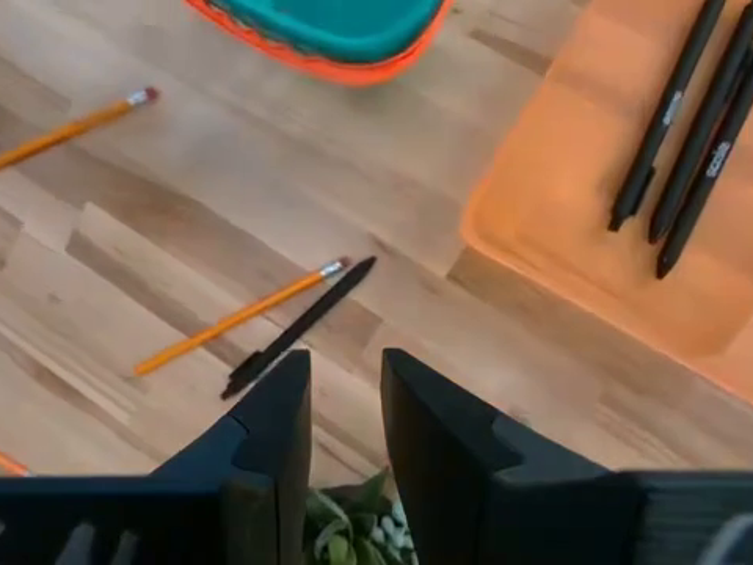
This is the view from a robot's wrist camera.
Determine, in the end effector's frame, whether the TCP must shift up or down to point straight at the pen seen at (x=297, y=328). Down.
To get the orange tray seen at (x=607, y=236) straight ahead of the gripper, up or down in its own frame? Down.
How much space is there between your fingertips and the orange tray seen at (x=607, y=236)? 26.6cm.
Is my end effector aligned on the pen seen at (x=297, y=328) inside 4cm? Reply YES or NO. NO.
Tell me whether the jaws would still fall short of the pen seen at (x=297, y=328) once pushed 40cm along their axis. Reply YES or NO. NO.
